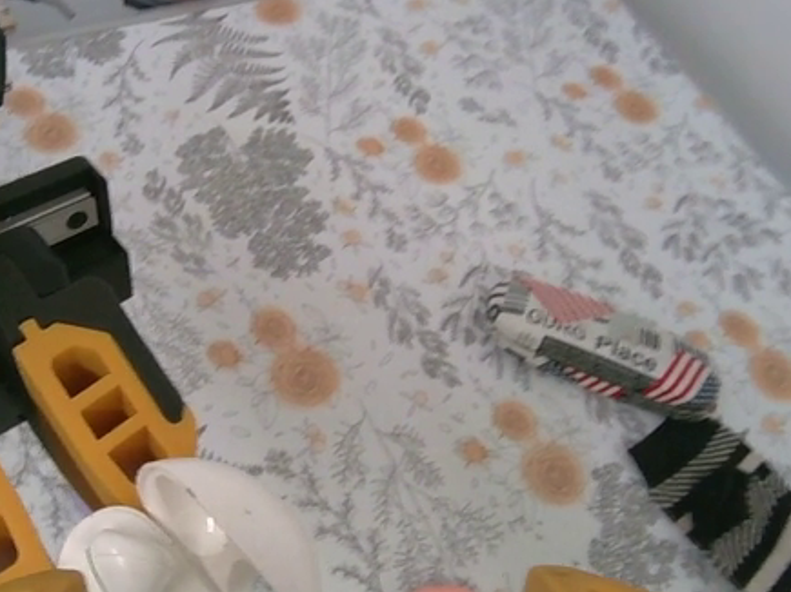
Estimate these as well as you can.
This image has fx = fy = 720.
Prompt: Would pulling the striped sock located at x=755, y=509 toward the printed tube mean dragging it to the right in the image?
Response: no

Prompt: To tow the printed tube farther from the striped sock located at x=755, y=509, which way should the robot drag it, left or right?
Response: left

